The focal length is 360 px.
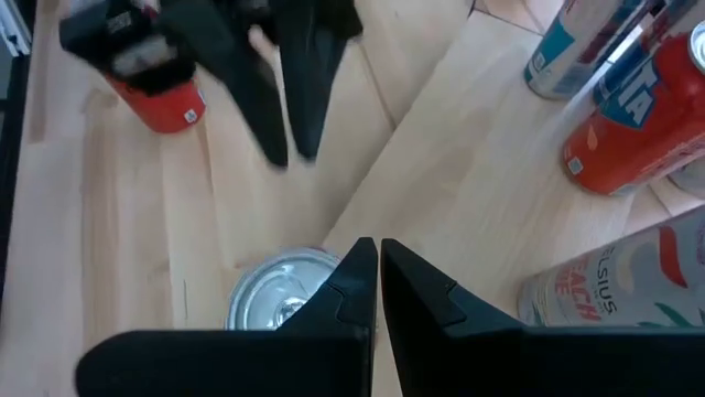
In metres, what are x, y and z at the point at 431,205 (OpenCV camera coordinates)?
(0.064, 0.007, 0.286)

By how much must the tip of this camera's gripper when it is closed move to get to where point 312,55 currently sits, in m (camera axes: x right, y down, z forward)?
(-0.026, -0.076, 0.036)

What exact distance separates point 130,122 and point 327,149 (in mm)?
212

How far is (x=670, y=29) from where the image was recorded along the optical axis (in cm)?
24.7

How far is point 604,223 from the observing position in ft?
0.911

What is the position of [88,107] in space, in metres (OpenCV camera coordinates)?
(-0.284, -0.096, 0.385)

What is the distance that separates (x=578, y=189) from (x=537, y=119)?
7.1 centimetres

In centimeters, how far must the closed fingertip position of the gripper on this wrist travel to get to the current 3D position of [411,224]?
17.5

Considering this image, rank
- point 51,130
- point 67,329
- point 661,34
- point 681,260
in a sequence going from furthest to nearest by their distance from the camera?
point 51,130, point 67,329, point 661,34, point 681,260

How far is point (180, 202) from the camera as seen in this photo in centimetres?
33.9

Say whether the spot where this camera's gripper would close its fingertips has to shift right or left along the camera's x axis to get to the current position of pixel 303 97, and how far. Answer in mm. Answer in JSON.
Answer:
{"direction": "left", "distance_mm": 29}

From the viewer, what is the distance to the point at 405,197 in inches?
11.36

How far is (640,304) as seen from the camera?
14.3cm

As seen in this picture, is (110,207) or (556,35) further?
(110,207)

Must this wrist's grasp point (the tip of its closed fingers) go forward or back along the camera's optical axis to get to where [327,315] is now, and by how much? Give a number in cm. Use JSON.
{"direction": "back", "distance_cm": 4.7}

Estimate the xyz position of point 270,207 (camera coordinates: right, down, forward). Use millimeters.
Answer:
(-75, 11, 336)

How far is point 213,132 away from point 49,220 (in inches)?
6.71

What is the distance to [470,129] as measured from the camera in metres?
0.314

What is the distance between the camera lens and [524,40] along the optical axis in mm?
355

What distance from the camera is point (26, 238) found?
326 millimetres

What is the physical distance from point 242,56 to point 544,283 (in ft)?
0.698

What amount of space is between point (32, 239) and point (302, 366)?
0.409 meters

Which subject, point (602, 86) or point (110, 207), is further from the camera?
point (110, 207)

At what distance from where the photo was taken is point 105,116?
0.380 meters

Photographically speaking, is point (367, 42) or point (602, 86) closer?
point (602, 86)

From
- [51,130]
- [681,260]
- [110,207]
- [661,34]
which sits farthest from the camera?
[51,130]

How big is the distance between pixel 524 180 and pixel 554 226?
1.69 inches
